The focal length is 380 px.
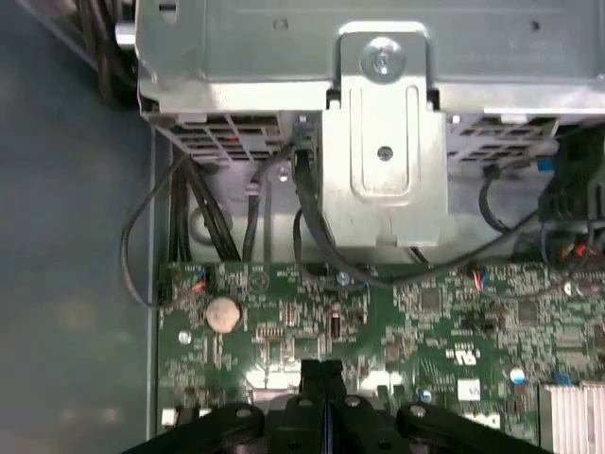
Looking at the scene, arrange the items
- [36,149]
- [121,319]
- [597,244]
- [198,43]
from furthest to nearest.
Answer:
[597,244] > [121,319] > [198,43] > [36,149]

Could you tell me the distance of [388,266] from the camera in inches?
8.81

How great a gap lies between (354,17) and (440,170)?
6.9 centimetres

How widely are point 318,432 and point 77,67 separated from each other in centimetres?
15.6

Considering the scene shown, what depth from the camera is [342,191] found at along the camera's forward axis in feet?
0.471

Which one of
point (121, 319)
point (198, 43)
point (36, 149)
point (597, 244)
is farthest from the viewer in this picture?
point (597, 244)

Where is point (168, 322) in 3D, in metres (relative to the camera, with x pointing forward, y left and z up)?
(0.223, 0.078, -0.054)

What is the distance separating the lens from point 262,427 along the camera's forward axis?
4.08 inches

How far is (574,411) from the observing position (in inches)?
8.28

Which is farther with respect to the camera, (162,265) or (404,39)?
(162,265)

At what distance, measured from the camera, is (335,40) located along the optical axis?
14.7 centimetres

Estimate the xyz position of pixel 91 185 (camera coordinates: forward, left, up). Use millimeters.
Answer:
(156, 88, 19)

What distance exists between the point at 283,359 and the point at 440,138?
150 mm

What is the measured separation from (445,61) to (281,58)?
2.55 inches

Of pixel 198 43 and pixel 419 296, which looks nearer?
pixel 198 43

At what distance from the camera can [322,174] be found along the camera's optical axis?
144 millimetres

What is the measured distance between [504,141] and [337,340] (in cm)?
14.1

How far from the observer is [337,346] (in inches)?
8.72

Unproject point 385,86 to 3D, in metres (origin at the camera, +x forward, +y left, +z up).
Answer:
(0.146, -0.033, 0.056)

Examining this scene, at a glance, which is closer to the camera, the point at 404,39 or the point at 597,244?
the point at 404,39

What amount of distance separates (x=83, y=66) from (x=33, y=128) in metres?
0.045

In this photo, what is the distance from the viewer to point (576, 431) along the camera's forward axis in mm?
210

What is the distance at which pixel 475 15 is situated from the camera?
0.147 m
